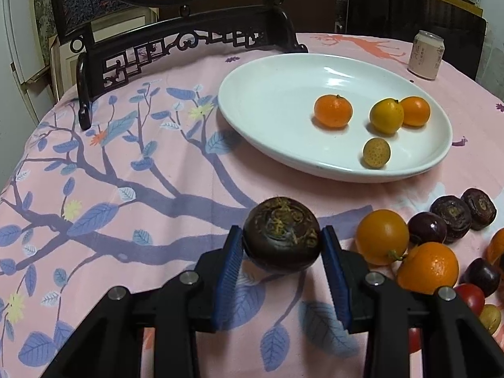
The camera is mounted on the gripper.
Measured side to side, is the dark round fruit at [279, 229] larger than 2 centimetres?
yep

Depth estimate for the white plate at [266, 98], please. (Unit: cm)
about 28.4 centimetres

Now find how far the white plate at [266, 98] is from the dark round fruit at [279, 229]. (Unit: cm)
about 20.5 centimetres

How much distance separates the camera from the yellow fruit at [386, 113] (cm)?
about 22.4 centimetres

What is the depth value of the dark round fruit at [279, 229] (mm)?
about 112 millimetres

